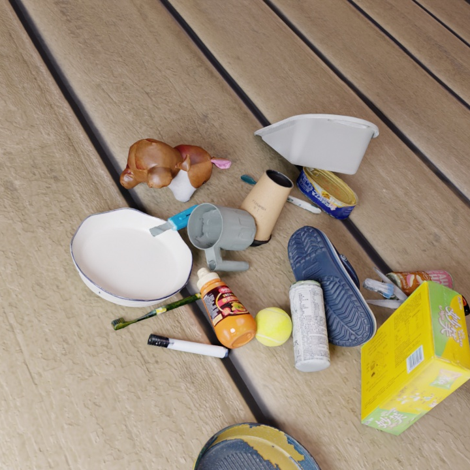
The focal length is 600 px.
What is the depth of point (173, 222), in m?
1.072
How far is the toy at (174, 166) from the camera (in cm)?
116.3
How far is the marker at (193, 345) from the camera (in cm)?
94.8
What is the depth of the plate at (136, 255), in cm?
101.7
